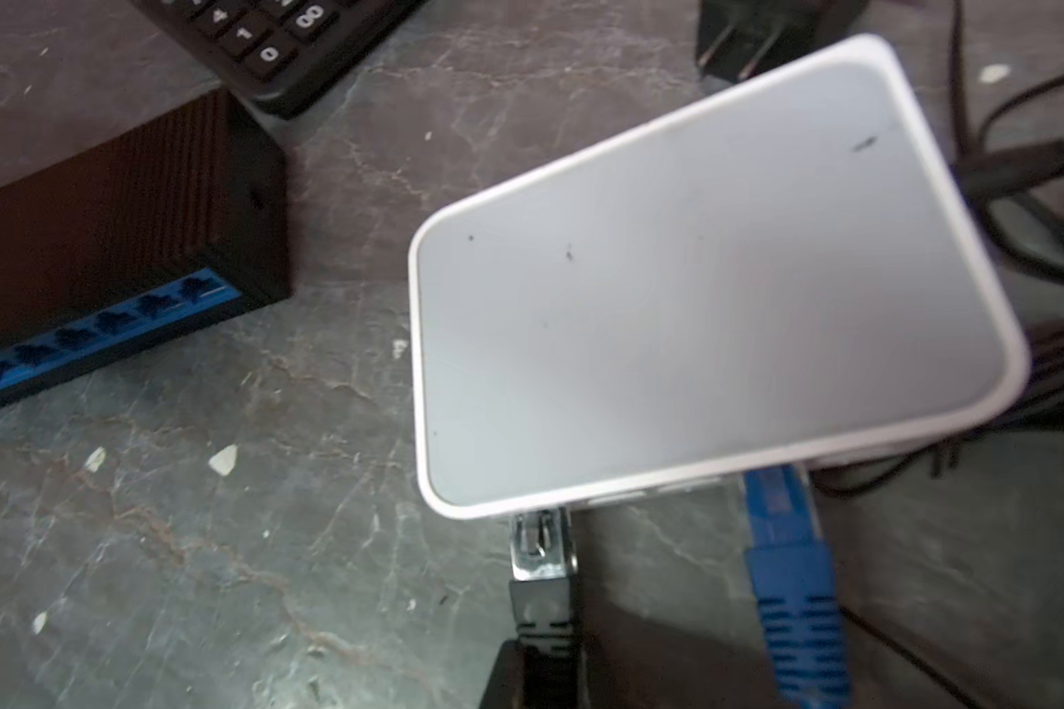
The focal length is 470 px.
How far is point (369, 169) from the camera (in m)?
0.167
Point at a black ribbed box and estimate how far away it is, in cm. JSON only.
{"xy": [130, 245], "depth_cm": 13.7}
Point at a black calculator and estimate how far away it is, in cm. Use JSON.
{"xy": [277, 47], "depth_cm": 17.8}
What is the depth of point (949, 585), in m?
0.091
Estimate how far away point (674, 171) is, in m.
0.098
